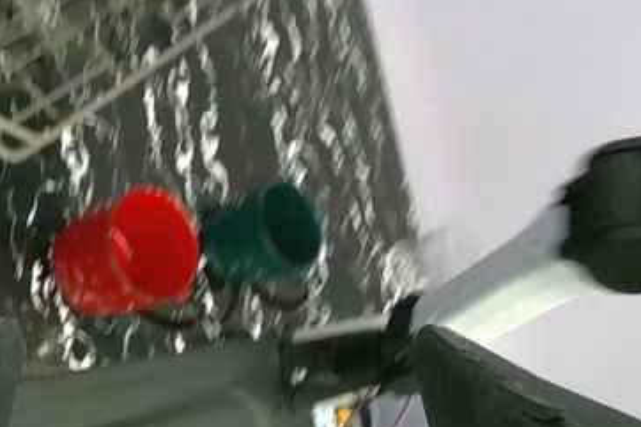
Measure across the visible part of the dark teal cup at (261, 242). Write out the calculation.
Physical span ≈ 8.4 cm
Endpoints: (253, 190), (268, 279)
Span in pixels = √((268 - 253)² + (279 - 190)²) = 90 px
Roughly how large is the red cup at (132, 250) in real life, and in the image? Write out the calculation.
Physical span ≈ 11.5 cm
Endpoints: (54, 270), (197, 235)
Span in pixels = √((197 - 54)² + (270 - 235)²) = 147 px
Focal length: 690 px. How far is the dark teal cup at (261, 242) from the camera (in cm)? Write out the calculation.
Distance from the camera = focal length × physical span / span in pixels = 690 × 8.4 / 90 = 64.4 cm
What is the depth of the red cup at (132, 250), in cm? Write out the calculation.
Distance from the camera = focal length × physical span / span in pixels = 690 × 11.5 / 147 = 54.0 cm
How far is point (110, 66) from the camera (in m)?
0.637
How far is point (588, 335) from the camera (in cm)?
88.9
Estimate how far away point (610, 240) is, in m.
0.452
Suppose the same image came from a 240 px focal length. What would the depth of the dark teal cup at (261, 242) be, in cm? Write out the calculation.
Distance from the camera = focal length × physical span / span in pixels = 240 × 8.4 / 90 = 22.4 cm
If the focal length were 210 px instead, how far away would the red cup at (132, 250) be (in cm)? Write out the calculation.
Distance from the camera = focal length × physical span / span in pixels = 210 × 11.5 / 147 = 16.4 cm
